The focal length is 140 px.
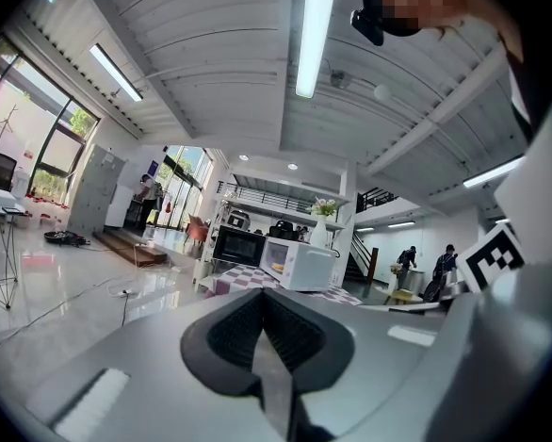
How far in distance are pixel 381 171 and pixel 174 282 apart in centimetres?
436.9

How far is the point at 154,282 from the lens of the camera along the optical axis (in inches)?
59.65

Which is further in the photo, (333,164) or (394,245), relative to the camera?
(394,245)

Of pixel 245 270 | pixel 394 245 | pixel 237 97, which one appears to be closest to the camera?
pixel 245 270

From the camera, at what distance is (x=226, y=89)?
4.980ft

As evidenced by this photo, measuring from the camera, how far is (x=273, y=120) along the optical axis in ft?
6.807

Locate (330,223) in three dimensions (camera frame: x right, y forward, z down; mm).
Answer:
(773, 1987, 41)

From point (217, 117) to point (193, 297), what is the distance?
300.5cm

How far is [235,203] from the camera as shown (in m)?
2.046

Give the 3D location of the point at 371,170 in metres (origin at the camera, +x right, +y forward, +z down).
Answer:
(1.905, 2.482, -0.992)

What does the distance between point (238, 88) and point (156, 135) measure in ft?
8.937

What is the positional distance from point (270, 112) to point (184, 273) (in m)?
3.149

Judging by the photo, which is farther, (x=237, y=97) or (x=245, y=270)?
(x=237, y=97)

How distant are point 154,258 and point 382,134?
4.346 metres

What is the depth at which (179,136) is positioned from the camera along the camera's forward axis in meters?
2.580

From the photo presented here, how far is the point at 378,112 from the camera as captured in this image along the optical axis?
4.683ft

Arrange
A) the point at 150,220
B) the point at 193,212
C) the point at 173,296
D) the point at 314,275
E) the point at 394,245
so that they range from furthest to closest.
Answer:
the point at 193,212, the point at 394,245, the point at 150,220, the point at 173,296, the point at 314,275

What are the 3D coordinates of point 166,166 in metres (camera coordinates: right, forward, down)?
(-3.933, 4.106, -1.993)

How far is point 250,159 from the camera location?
19.900 feet

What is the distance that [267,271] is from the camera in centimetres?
91.2

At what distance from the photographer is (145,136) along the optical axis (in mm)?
2544

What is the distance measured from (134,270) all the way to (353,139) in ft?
13.400

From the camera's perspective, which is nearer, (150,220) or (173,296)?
(173,296)
